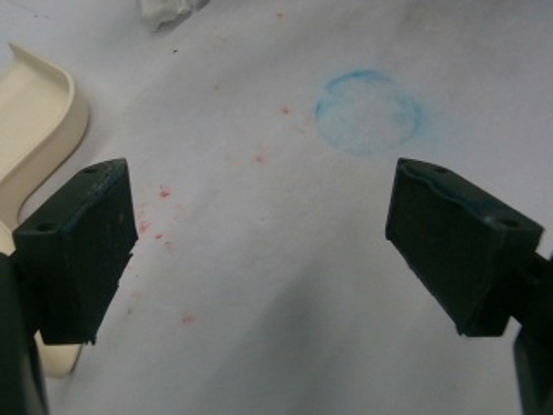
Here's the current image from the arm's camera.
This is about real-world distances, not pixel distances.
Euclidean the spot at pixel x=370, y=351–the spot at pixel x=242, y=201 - 3 in
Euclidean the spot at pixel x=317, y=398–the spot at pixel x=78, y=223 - 4 in
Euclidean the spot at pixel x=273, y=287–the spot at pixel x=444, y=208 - 3 in
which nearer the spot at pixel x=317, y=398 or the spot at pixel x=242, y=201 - the spot at pixel x=317, y=398
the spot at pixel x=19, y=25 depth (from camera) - 10 in
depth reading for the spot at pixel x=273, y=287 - 6 in
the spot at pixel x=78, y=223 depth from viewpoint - 3 in
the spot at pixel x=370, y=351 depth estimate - 5 in
